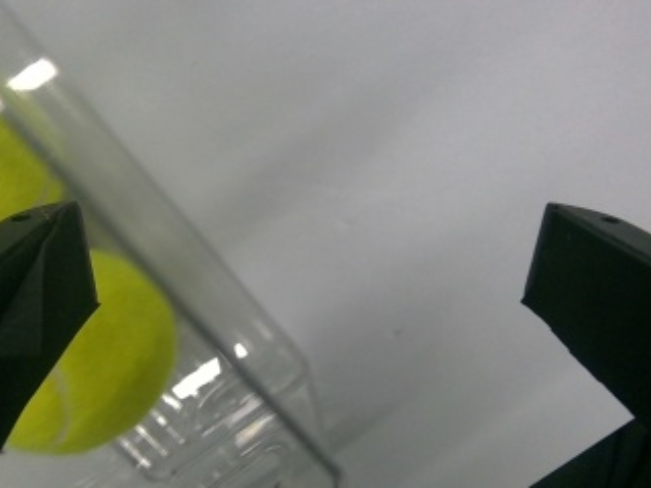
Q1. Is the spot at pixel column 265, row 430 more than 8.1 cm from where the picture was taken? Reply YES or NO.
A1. YES.

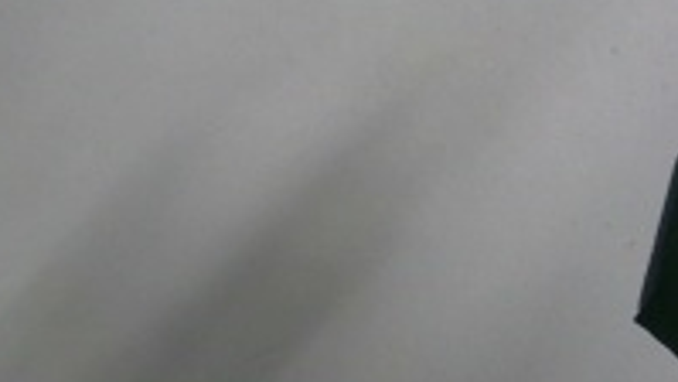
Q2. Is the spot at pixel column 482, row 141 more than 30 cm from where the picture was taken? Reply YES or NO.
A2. NO.

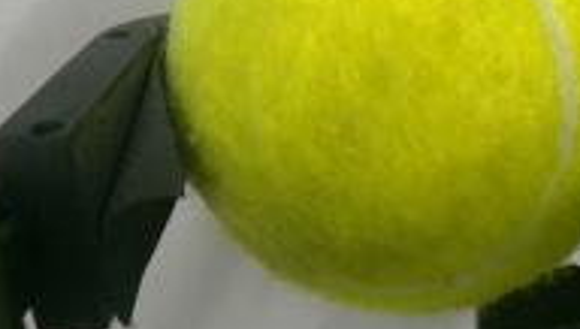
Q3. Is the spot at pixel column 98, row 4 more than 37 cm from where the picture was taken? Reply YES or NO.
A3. NO.

